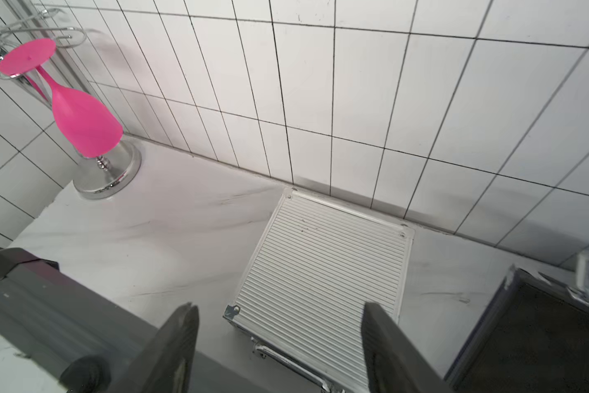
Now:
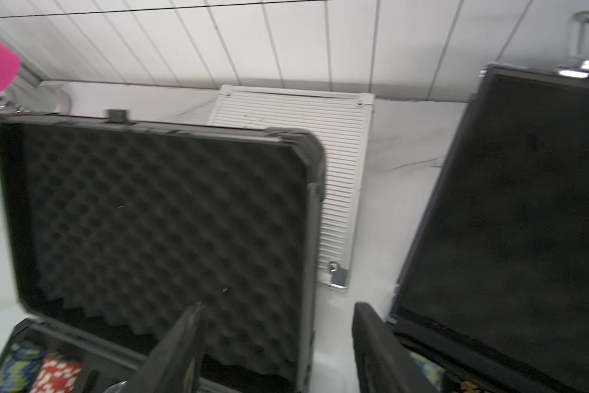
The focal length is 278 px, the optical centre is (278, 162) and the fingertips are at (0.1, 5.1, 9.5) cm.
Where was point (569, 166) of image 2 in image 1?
[576, 359]
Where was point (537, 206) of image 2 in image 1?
[552, 382]
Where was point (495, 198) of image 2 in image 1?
[517, 367]
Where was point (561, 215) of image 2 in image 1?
out of view
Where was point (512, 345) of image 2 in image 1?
out of view
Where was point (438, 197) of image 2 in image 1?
[470, 351]
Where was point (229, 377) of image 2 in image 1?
out of view
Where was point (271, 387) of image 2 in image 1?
out of view
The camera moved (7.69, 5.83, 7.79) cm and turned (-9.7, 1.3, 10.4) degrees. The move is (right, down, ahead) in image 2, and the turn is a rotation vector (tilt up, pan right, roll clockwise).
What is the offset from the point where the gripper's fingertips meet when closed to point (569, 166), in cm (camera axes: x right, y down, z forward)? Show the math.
Same point in image 1: (576, 359)
Lens distortion: small, but non-square pixels can throw off triangulation
Depth ≈ 15.7 cm
Right of the camera ≈ 16.6 cm
Down from the camera ≈ 0.2 cm
Offset = (right, down, depth) − fingertips = (16.6, 0.2, 15.7) − (0.1, 5.1, 9.5) = (16.5, -4.9, 6.2) cm
Is that point where the fingertips would close? no
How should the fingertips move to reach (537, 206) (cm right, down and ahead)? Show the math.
Same point in image 1: (552, 382)
Lens distortion: small, but non-square pixels can throw off triangulation
Depth ≈ 17.2 cm
Right of the camera ≈ 16.2 cm
Down from the camera ≈ 2.5 cm
Offset = (right, down, depth) − fingertips = (16.2, 2.5, 17.2) − (0.1, 5.1, 9.5) = (16.1, -2.6, 7.7) cm
Is that point where the fingertips would close? no
